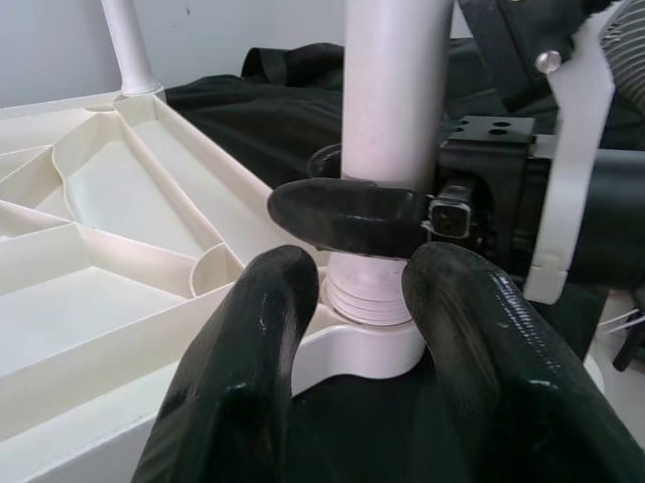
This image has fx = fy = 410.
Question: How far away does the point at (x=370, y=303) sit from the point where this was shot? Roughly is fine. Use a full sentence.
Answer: From where the picture was taken, the point at (x=370, y=303) is about 14 centimetres away.

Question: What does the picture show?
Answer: Black gripper fingers reach toward a white cylindrical post on a white compartmented plastic piece, with another black robotic gripper at the post.

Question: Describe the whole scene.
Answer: A white plastic piece with raised ribs forming shallow compartments lies on the left, with white posts standing at its corners. Two dark, shiny gripper fingers extend from the bottom toward the nearer post, while another black robotic gripper reaches it from the right. Black fabric lies behind and beneath, with a pale wall in the background.

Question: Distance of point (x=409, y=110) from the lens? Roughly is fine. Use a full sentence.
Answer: The camera depth at point (x=409, y=110) is 12 centimetres.

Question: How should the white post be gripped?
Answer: Close the fingers around its smooth round sides, keeping clear of the other gripper already there.

